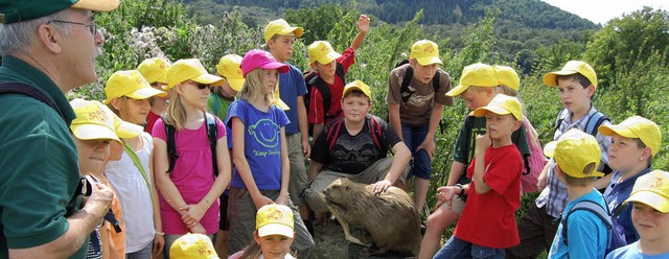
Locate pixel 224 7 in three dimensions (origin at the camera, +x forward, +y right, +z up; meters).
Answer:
(63.56, -11.46, 12.65)

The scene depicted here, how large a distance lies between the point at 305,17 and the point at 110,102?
29.8 metres

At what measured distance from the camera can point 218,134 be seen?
434 centimetres

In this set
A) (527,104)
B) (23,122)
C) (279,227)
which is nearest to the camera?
(23,122)

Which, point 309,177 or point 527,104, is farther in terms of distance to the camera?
point 527,104

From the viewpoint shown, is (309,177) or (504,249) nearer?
(504,249)

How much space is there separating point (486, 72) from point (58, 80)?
369 cm

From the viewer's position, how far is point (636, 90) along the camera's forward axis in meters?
8.73

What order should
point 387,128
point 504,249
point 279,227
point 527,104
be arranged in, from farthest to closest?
1. point 527,104
2. point 387,128
3. point 504,249
4. point 279,227

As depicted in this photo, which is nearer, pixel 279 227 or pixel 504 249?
pixel 279 227

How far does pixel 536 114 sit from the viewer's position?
689cm

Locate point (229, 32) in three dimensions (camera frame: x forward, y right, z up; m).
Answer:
(7.44, -1.28, 1.18)

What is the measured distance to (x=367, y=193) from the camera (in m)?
5.01

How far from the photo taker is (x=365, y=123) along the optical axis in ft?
17.8

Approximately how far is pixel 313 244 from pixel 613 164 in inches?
86.7

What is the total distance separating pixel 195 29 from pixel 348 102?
3.10 meters

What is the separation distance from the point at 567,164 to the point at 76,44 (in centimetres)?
274

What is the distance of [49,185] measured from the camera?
167 cm

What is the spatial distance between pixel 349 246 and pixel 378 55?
3.09m

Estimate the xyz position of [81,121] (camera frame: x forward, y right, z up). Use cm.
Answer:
(283, -117, 4)

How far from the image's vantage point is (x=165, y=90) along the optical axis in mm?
4879

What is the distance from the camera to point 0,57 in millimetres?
1952

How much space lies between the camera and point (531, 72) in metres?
10.5
